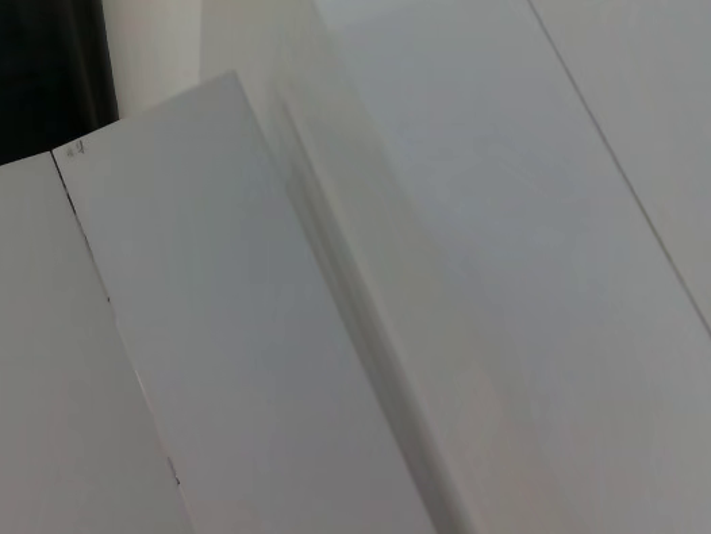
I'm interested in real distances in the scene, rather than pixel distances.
Query: How far would I have to move to get from point 248,168 to point 557,404 in a straight line?
Result: approx 81 centimetres
Query: How far from the camera would you say point 557,404 is?
Result: Estimated at 86 centimetres.
Query: Check: point 277,326 nearer than 60 centimetres to camera?
Result: no
Query: Find out if point 265,61 is farther than 60 centimetres from the camera
Result: yes
Query: Between point 265,61 and point 277,326, how far is it?
Result: Roughly 47 centimetres in a straight line.
Query: Point 248,168 vs point 299,12, which is nearer the lens?
Result: It's point 299,12.
Query: distance from camera to point 298,388?
Result: I'd estimate 143 centimetres.
Query: distance camera point 472,525
Result: About 127 centimetres from the camera.
